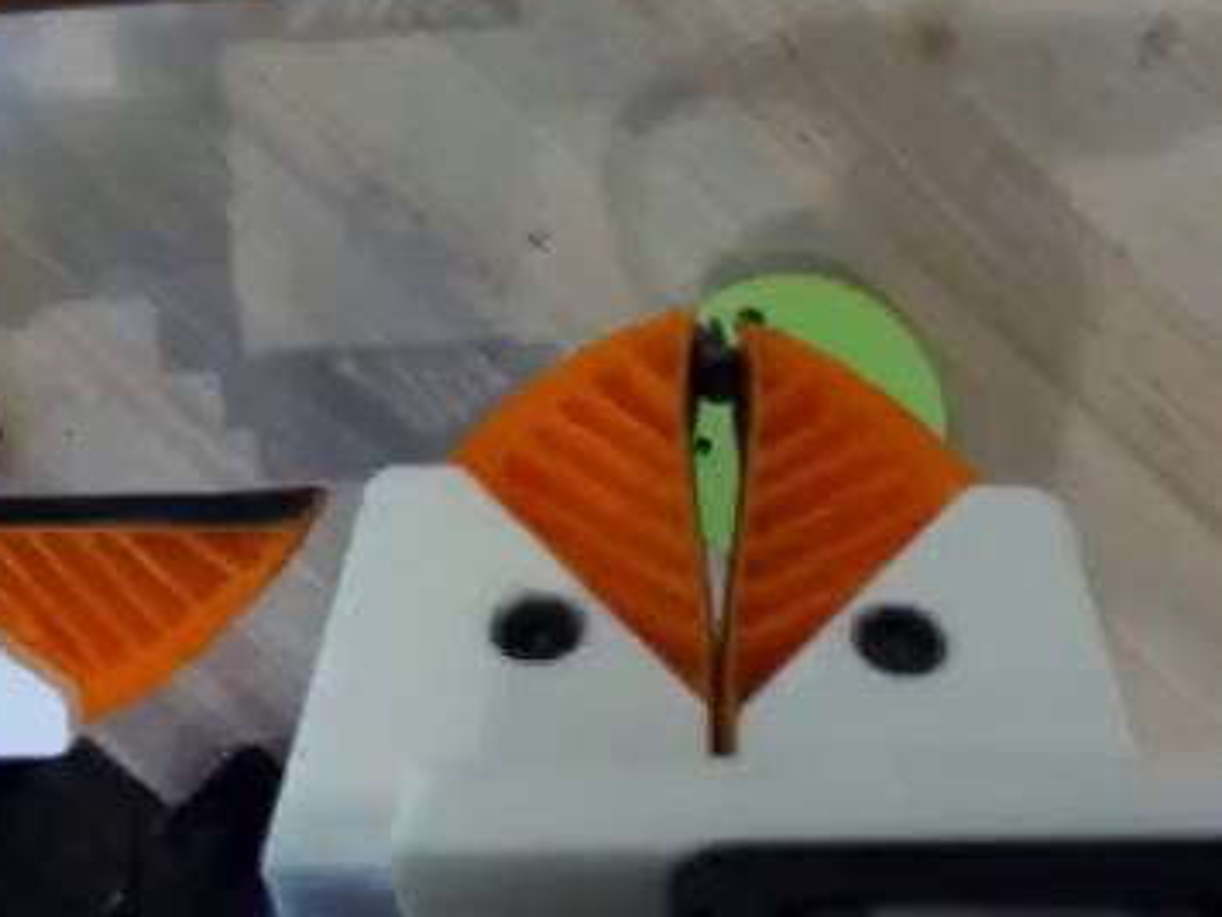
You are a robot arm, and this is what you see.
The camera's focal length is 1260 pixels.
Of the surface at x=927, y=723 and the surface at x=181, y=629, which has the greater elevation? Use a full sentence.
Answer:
The one that's higher is the surface at x=927, y=723.
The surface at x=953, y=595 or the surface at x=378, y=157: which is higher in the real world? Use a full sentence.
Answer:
Of the surface at x=953, y=595 and the surface at x=378, y=157, the surface at x=953, y=595 is higher.
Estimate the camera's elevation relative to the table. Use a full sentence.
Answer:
The lens's height over the table is 14.9 inches.
